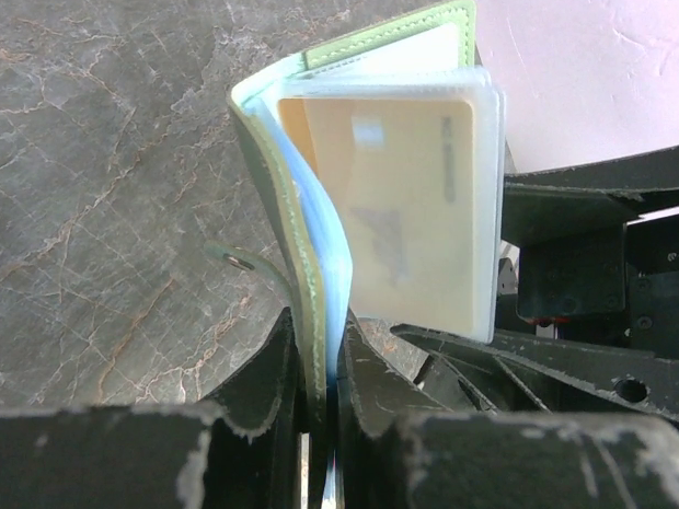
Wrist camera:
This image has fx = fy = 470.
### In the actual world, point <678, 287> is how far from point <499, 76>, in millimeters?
563 mm

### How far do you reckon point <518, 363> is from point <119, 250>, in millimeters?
168 mm

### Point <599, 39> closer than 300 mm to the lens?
no

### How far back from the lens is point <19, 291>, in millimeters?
169 mm

